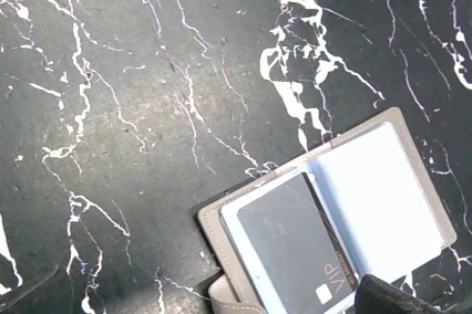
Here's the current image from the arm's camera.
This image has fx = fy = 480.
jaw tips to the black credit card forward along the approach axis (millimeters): 108
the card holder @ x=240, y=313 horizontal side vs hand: right
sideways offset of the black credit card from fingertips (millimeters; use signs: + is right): 42
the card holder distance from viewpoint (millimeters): 289
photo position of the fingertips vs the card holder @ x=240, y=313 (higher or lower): higher
